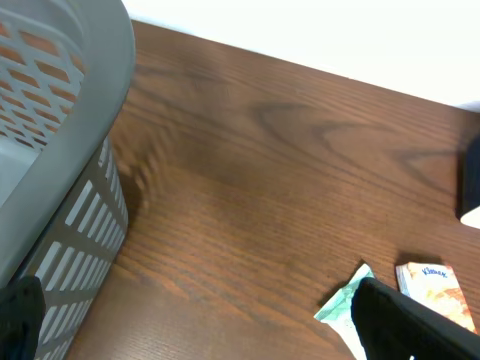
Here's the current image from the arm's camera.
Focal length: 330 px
[INFO] the packet at column 332, row 315 left-right offset from the gripper axis: 6 in right
[INFO] up-down alignment to the packet at column 332, row 315, tool frame: 9 in down
[INFO] remaining stroke from fingertips to the packet at column 332, row 315: 7 in
